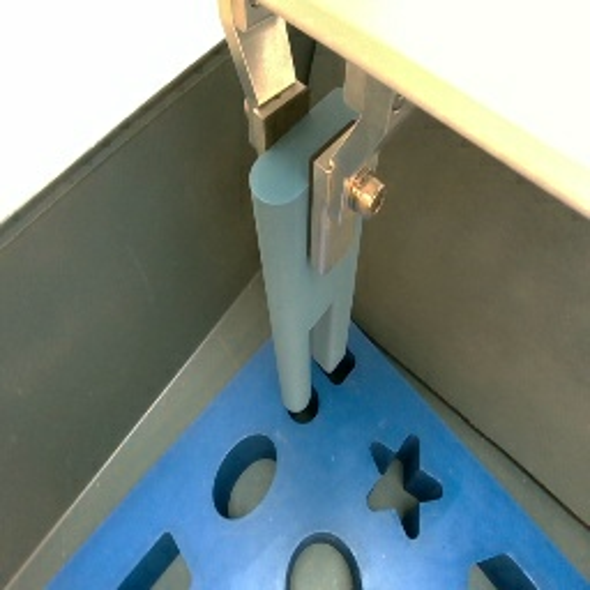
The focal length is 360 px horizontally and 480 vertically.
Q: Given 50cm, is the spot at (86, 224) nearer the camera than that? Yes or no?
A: Yes
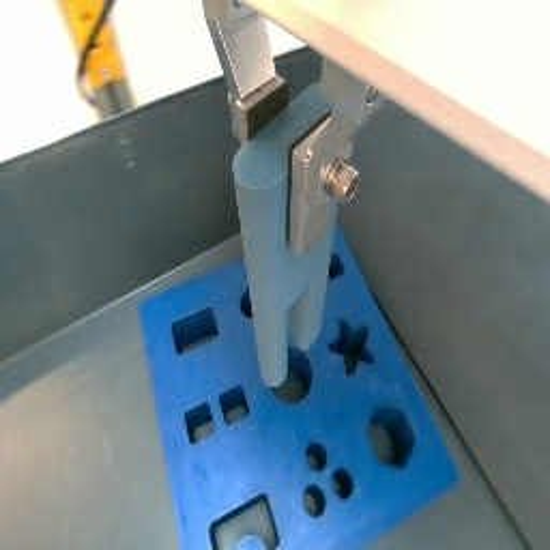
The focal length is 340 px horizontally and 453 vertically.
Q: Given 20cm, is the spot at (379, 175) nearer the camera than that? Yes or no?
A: No
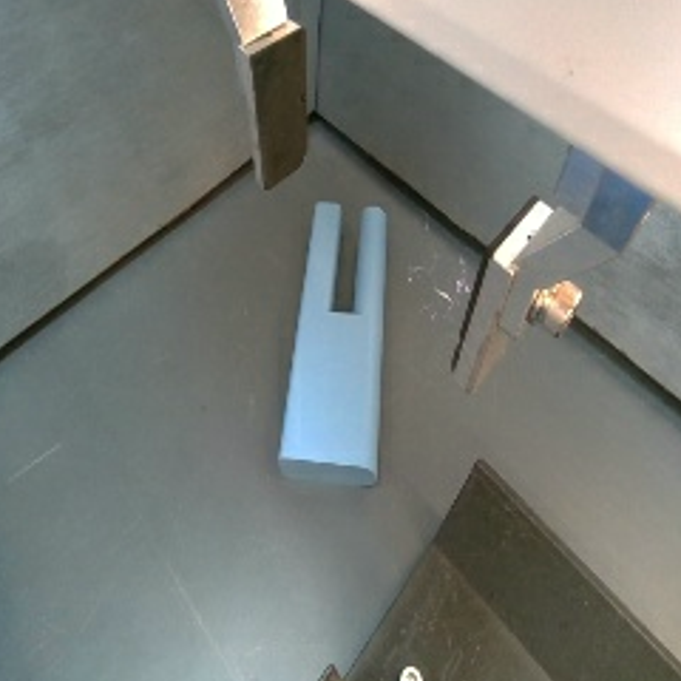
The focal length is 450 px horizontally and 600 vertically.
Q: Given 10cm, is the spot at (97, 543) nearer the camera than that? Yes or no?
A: No
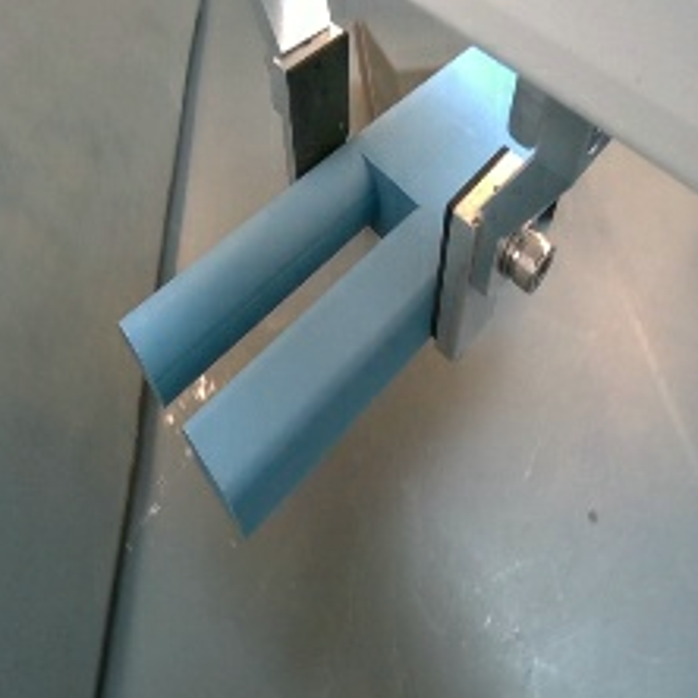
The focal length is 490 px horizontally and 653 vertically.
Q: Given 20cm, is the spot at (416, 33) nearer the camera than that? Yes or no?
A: No
